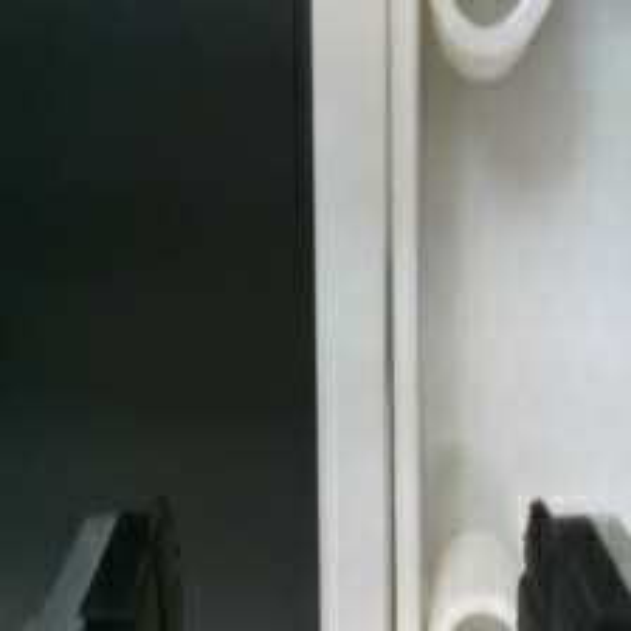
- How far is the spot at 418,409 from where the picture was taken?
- Looks like 0.134 m.
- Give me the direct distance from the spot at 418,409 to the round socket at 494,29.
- My estimate is 0.063 m.
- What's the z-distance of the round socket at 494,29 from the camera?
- Roughly 0.115 m from the viewpoint.
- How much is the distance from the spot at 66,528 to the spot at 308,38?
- That's roughly 0.163 m.
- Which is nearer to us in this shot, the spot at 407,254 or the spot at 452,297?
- The spot at 407,254 is closer.
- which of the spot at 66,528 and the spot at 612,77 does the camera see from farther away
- The more distant is the spot at 66,528.
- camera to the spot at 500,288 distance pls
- Looks like 0.144 m.
